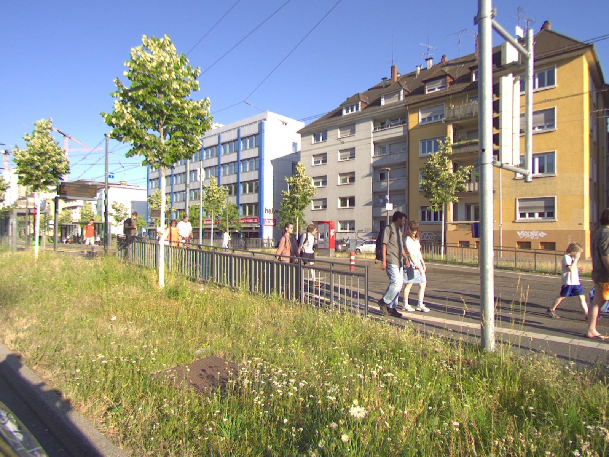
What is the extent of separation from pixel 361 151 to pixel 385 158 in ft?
10.6

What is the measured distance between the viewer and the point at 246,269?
8019 mm

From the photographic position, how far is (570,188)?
91.3 ft

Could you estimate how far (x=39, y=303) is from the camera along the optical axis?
7374mm

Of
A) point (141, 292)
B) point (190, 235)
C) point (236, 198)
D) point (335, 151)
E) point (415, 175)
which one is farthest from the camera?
point (236, 198)

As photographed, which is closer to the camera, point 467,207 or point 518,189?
point 518,189

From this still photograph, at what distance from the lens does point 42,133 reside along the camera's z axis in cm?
1496

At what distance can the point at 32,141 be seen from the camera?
47.4 feet

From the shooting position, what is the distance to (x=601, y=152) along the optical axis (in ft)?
111

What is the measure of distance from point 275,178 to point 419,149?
24.1 meters

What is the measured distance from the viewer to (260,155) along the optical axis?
2159 inches

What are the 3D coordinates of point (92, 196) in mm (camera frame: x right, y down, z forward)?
(-10577, -1552, 18920)

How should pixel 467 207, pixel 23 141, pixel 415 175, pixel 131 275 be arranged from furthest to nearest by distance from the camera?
pixel 415 175 > pixel 467 207 > pixel 23 141 > pixel 131 275

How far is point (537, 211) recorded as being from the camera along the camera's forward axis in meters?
29.4

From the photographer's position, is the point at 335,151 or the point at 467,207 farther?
the point at 335,151

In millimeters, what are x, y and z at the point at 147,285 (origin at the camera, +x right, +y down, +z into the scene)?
(-3322, 1164, 8065)

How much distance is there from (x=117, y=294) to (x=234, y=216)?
4401 cm

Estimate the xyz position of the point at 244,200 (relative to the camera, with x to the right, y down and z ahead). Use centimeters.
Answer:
(-908, -419, 5730)

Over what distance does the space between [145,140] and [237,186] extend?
5164cm

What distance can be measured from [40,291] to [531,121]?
10.6 metres

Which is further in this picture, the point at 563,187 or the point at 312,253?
the point at 563,187

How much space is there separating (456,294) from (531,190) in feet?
82.4

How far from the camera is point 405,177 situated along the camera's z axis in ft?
135
